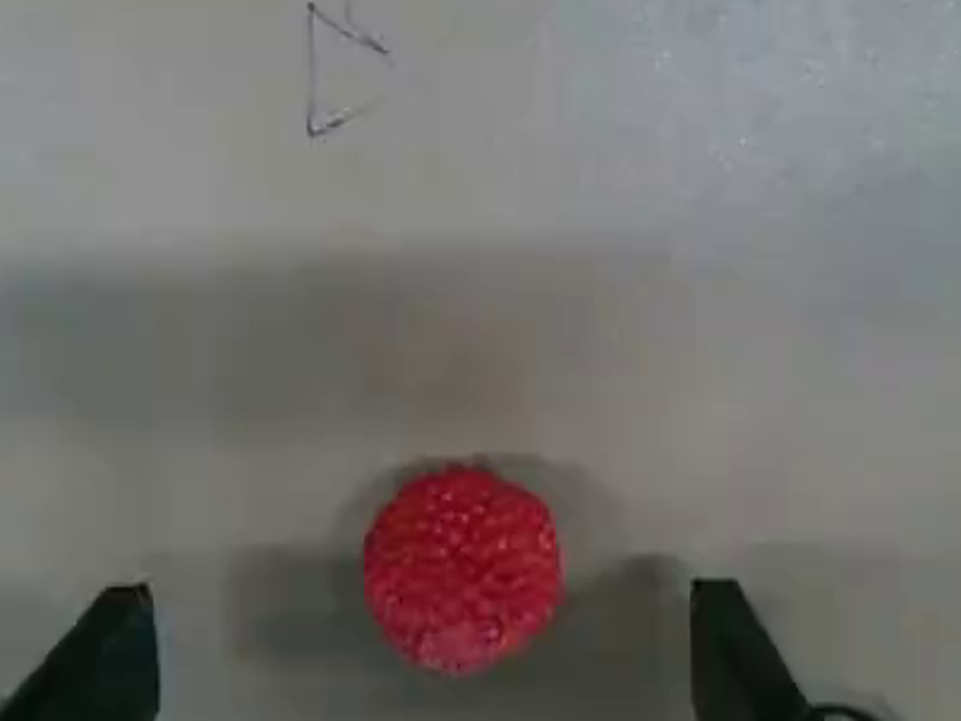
Wrist image vertical direction from the tool axis for the tiny strawberry at x=463, y=564 = up
the tiny strawberry at x=463, y=564 sideways distance from gripper (mm) = right 6
depth to the tiny strawberry at x=463, y=564 (mm) = 142
